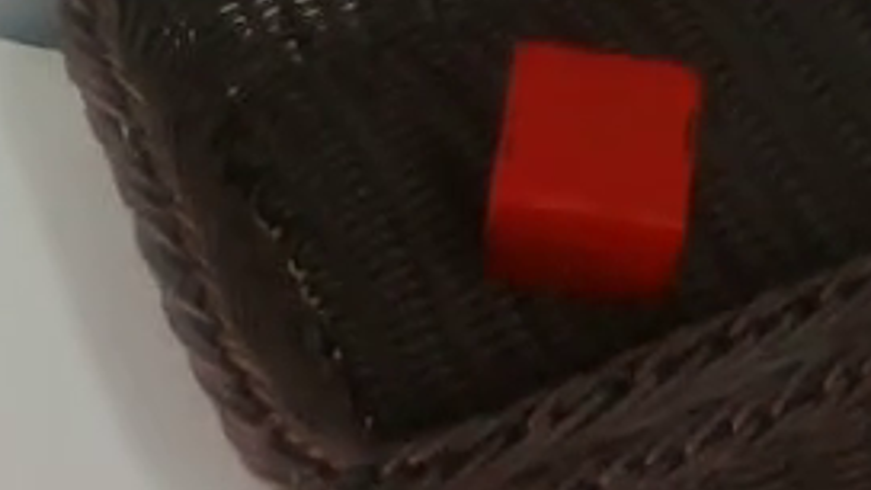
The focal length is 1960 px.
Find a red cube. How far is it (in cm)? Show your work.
Position in the image: (594, 164)
Opposite edges: (575, 292), (611, 54)
Span in the image = √((611 − 575)² + (292 − 54)²) = 241 px
Physical span ≈ 6.4 cm
Distance = focal length × physical span / span in the image = 1960 × 6.4 / 241 = 52.0 cm
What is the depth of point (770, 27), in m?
0.589
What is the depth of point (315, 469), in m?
0.449
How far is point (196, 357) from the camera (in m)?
0.465
